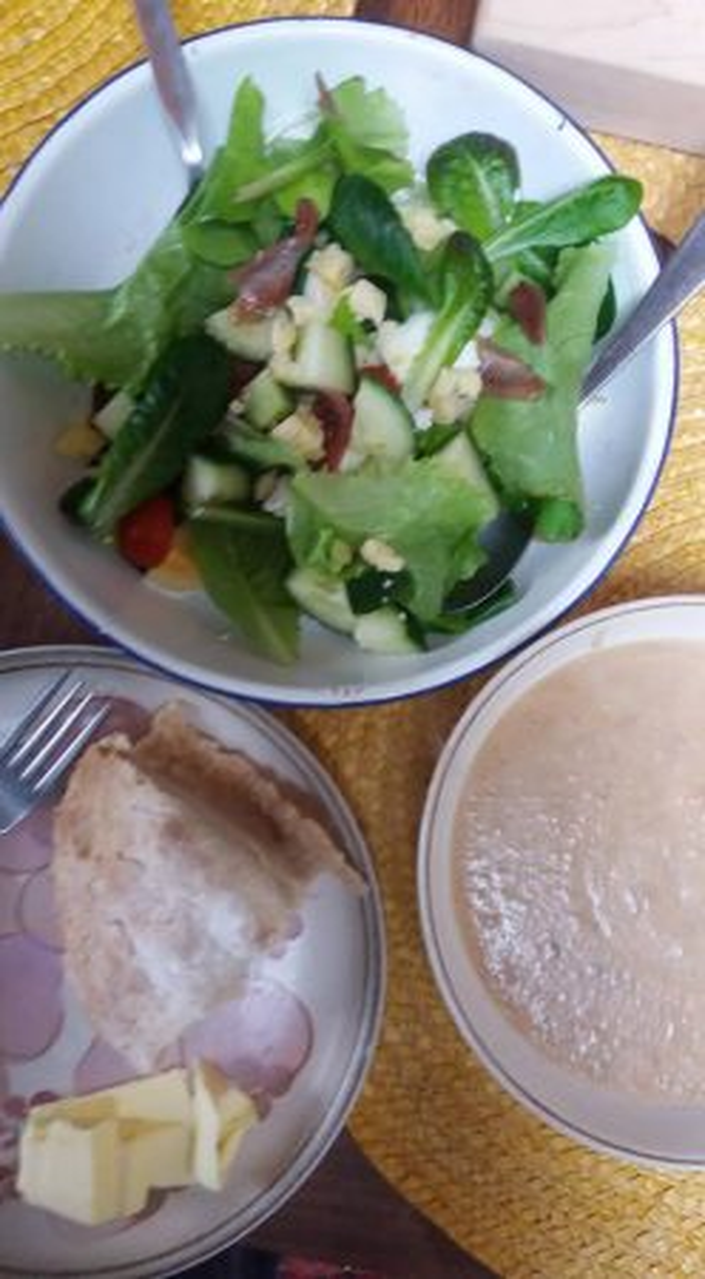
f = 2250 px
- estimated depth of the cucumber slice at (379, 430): 68.4 centimetres
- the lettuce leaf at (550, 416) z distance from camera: 69.2 centimetres
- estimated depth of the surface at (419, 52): 70.9 centimetres
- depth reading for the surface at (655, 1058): 78.1 centimetres
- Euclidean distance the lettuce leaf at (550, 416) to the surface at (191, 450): 11.1 centimetres
